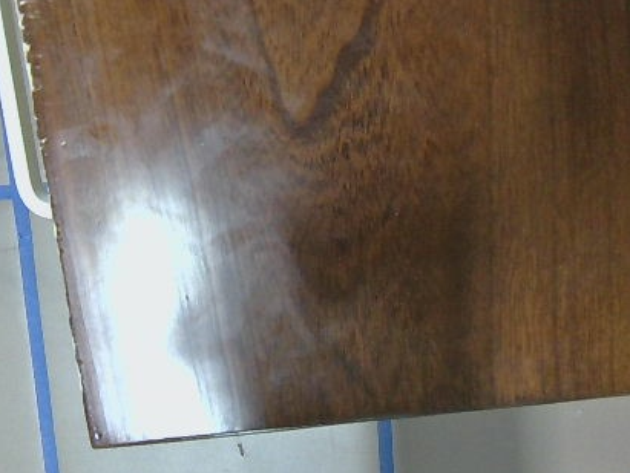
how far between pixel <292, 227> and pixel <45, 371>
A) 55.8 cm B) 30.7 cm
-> B
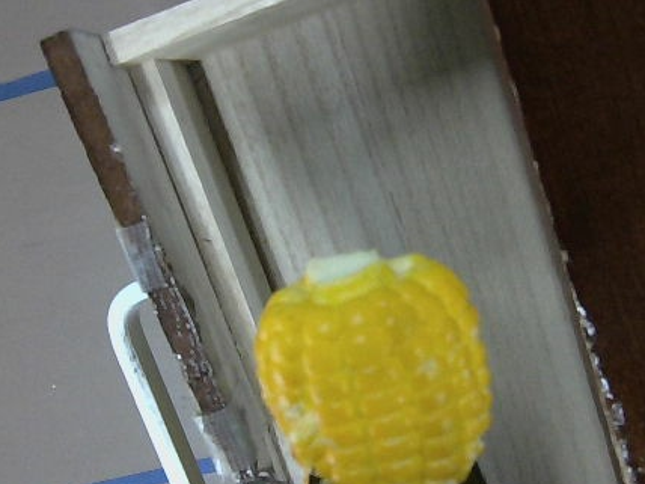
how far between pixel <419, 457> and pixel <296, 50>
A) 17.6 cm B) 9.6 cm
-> A
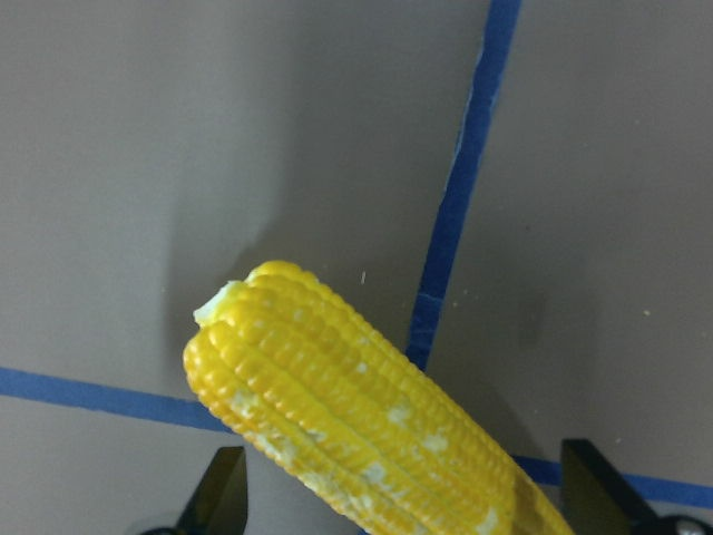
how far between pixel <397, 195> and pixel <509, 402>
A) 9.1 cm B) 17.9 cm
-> A
